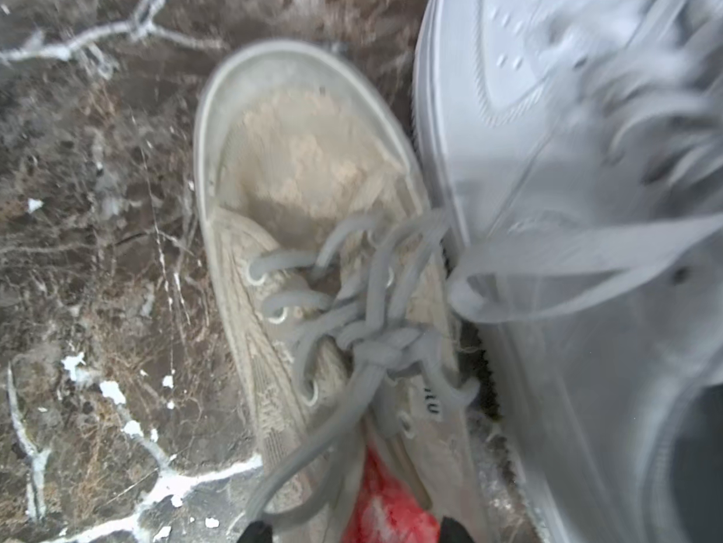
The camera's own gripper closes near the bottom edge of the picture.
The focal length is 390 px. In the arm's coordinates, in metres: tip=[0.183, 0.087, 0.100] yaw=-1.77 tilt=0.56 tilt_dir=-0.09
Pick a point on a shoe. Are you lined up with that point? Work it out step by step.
Shoe: pixel (616, 124)
Going straight down, the gripper lands at: (353, 532)
Gap right in the picture ≈ 0.070 m
Gap up in the picture ≈ 0.098 m
Picture right, in the arm's axes = (cos(yaw), sin(yaw)) = (cos(-1.77), sin(-1.77)) = (-0.198, -0.980)
Picture up, in the arm's axes = (-sin(yaw), cos(yaw)) = (0.980, -0.198)
Move = gap right × picture right + gap up × picture up = 0.070 × (-0.198, -0.980) + 0.098 × (0.980, -0.198) = (0.082, -0.088) m
Target = tip + move = (0.183, 0.087) + (0.082, -0.088) = (0.265, -0.001) m
Distance to move = √(0.082² + (-0.088)²) = 0.120 m
Lined up (within 0.02 m)? 0.120 ≥ 0.02, so no
